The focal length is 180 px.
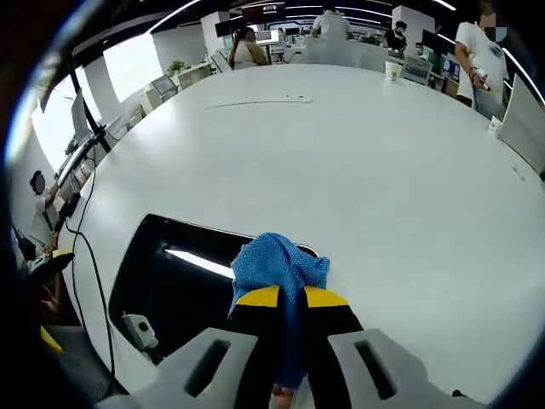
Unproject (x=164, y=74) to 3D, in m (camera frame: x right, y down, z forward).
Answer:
(-2.187, -2.490, 2.091)

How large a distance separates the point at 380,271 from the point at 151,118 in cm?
84.8

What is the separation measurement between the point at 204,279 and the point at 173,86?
137.87 inches

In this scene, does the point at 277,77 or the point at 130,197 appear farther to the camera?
the point at 277,77

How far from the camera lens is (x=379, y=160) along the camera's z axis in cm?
20.5

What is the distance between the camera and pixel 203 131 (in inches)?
12.21

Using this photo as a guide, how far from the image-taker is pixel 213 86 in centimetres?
59.7

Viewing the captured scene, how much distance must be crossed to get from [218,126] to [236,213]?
0.228 meters

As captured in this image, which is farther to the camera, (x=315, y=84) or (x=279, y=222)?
(x=315, y=84)

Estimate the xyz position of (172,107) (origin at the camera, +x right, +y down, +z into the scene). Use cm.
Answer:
(-42.5, -38.8, 52.0)

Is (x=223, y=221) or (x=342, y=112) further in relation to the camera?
(x=342, y=112)

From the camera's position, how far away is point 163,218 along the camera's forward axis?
0.184 metres

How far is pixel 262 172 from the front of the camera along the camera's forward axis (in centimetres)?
21.1

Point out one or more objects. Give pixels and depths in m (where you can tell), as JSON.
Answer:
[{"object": "mirror", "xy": [178, 285]}, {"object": "cloth", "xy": [277, 266], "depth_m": 0.110}]

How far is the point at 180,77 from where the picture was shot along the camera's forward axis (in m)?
2.493

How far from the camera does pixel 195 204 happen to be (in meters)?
0.194

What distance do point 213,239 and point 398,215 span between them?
186 millimetres

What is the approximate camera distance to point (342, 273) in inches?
5.14
